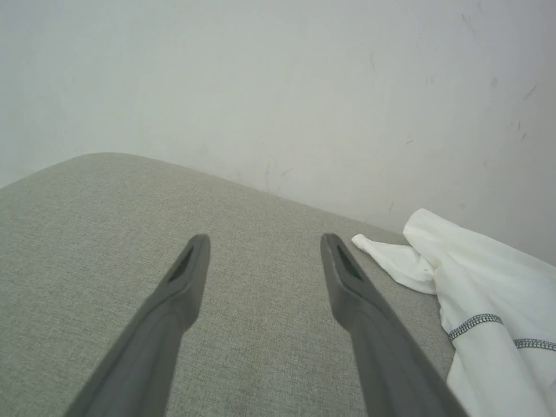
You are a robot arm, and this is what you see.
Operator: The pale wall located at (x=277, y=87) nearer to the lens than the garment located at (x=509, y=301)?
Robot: No.
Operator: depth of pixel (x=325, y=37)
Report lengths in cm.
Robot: Around 45.6 cm.
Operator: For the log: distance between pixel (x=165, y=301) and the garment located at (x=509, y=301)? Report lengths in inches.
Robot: Around 13.3 in.
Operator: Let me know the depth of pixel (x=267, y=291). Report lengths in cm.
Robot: Around 25.8 cm.
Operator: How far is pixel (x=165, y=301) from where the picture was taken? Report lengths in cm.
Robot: Around 7.2 cm.
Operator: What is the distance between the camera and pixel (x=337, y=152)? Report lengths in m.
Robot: Around 0.546 m.
